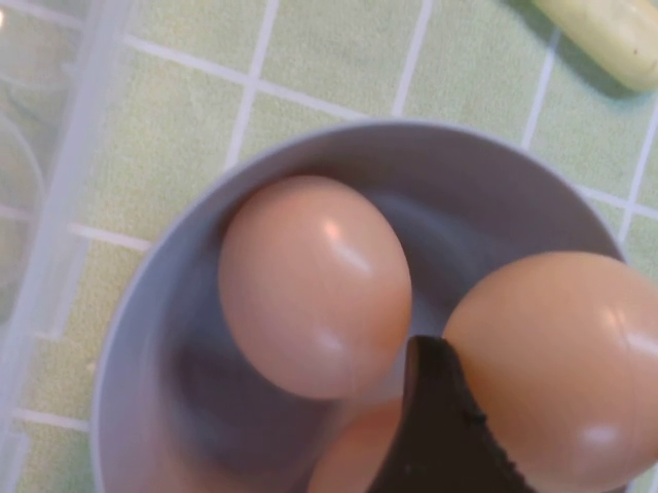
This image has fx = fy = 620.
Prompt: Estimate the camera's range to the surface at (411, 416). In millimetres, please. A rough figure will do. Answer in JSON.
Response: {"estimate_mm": 84}

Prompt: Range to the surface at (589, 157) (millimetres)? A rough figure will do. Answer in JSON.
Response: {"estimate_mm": 189}

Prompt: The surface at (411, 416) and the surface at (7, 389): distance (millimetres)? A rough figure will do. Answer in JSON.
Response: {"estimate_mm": 116}

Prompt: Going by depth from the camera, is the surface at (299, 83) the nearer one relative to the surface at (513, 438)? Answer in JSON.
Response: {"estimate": false}

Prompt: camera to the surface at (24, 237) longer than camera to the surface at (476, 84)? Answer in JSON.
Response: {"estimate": false}

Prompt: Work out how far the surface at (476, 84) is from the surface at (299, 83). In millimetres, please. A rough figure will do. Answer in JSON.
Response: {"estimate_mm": 51}

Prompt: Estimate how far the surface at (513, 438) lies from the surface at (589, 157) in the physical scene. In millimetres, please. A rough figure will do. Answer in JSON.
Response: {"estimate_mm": 110}

